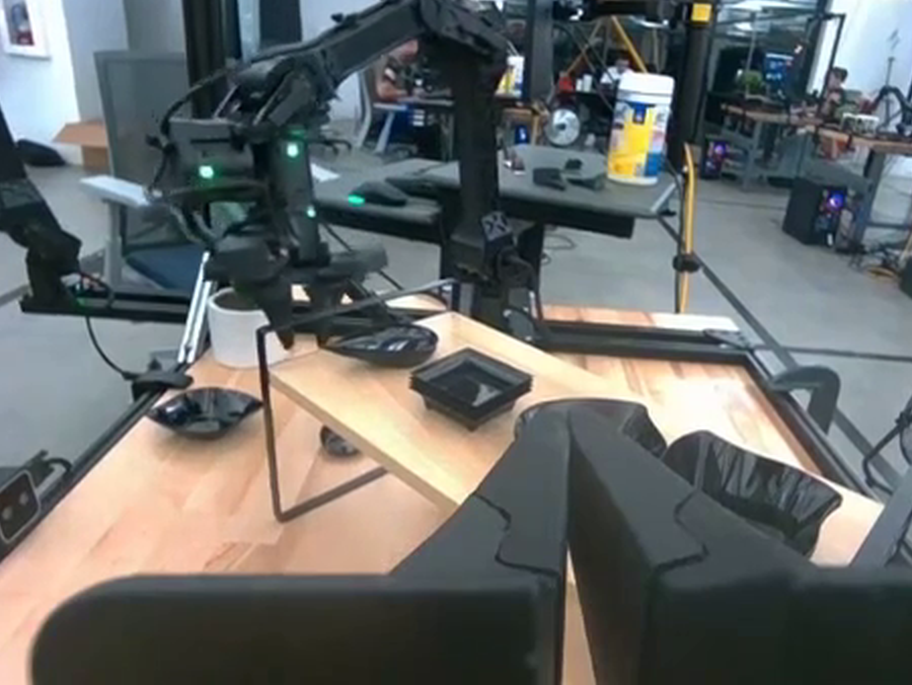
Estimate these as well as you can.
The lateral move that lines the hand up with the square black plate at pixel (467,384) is 38 millimetres to the left.
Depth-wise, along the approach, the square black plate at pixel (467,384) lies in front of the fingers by 319 millimetres.
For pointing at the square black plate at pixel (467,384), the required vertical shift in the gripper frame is down.
